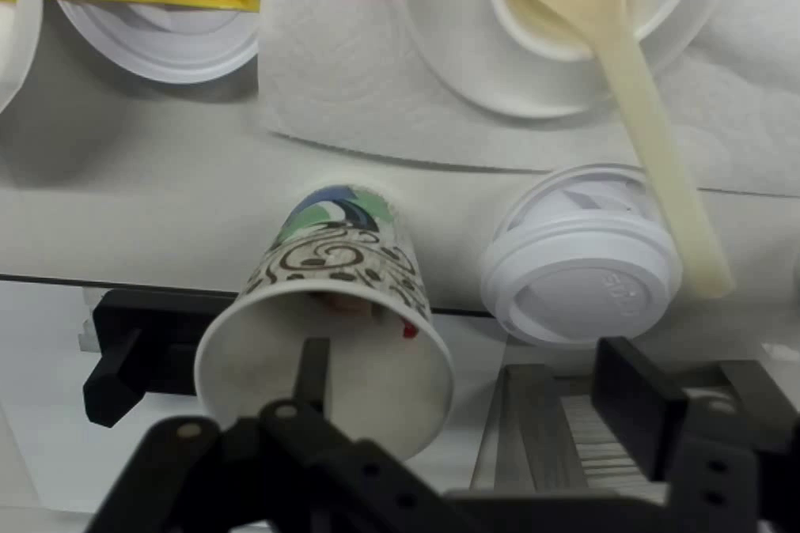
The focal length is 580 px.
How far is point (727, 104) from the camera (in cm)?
24.1
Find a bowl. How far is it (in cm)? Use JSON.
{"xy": [546, 36], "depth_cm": 18.9}
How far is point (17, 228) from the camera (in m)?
0.301
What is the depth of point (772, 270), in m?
0.287
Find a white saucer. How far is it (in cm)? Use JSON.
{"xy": [173, 44], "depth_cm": 24.0}
